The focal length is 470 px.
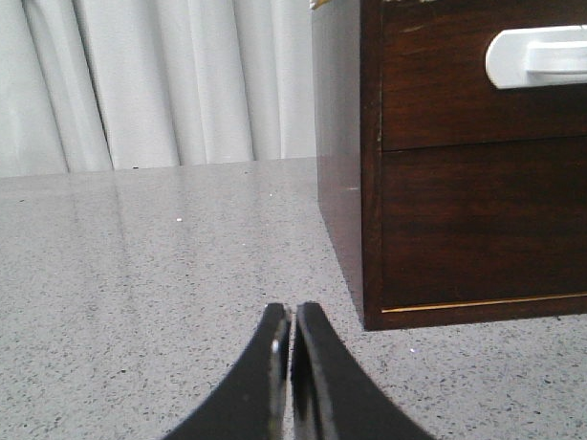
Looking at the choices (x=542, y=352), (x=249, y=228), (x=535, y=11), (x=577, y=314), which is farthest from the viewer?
(x=249, y=228)

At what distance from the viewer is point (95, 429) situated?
0.243 meters

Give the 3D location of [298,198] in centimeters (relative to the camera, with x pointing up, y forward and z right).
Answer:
(2.6, 57.4, 0.6)

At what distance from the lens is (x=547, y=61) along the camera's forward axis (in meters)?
0.234

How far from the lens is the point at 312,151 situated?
0.771 m

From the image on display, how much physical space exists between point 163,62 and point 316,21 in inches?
14.97

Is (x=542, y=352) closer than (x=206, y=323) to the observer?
Yes

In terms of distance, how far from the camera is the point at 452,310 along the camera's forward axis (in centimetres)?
30.1

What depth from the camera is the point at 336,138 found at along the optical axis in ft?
1.176

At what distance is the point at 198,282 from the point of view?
382 millimetres

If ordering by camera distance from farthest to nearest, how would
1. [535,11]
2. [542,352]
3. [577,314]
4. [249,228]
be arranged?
[249,228]
[577,314]
[542,352]
[535,11]

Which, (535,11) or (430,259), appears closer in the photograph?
(535,11)

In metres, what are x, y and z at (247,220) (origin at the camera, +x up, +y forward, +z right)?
(0.000, 0.510, -0.050)

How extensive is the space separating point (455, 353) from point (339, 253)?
12.9 cm

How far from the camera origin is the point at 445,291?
0.297 metres

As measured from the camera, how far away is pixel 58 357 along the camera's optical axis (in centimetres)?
30.1

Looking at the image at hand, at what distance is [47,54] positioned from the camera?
707 millimetres

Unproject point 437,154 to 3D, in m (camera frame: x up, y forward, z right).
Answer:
(0.037, 0.266, 0.081)

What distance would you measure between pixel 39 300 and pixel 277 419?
1.179 ft

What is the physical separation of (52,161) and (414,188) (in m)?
0.672

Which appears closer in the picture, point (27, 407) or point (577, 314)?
point (27, 407)

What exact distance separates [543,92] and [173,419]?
0.261 metres

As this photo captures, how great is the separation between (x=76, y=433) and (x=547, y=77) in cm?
29.9
